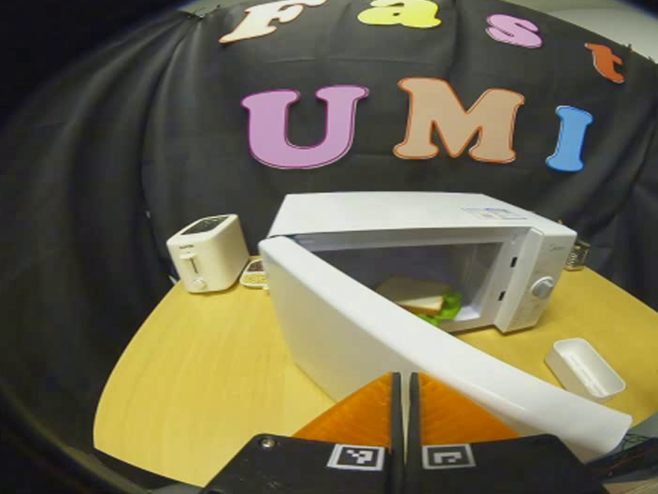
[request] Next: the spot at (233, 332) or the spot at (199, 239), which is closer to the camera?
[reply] the spot at (233, 332)
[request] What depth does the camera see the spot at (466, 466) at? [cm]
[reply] roughly 5.3 centimeters
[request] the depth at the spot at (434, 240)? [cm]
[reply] roughly 33.9 centimeters
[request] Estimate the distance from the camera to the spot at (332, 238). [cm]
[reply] roughly 32.5 centimeters
